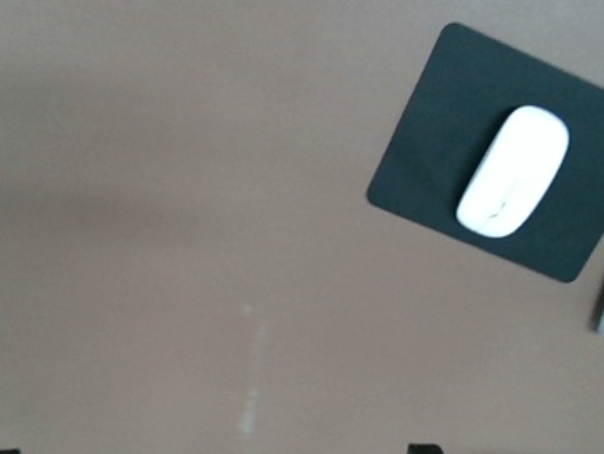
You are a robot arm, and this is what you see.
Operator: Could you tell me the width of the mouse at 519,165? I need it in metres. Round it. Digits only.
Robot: 0.06
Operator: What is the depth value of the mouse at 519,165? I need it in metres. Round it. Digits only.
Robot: 0.52
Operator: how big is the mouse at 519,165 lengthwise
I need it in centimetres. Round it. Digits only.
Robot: 11
